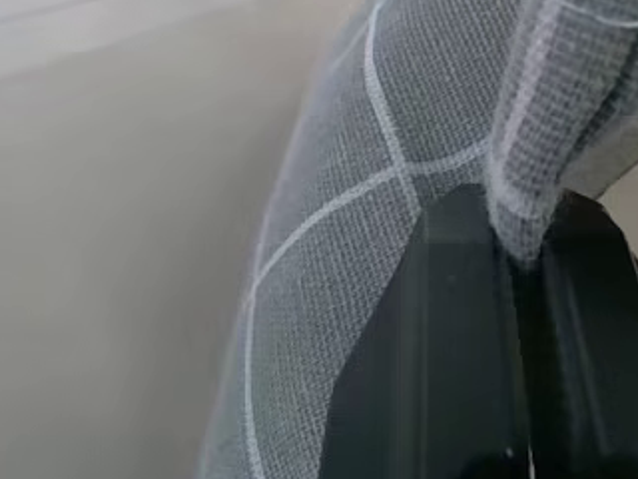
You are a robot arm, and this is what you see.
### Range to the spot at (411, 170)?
The camera is 11 cm from the spot at (411, 170).

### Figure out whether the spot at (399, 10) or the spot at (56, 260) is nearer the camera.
The spot at (399, 10) is closer to the camera.

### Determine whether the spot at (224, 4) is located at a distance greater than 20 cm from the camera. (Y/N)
Y

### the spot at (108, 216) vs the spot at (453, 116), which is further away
The spot at (108, 216) is further.

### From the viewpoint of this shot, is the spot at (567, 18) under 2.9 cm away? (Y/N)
N

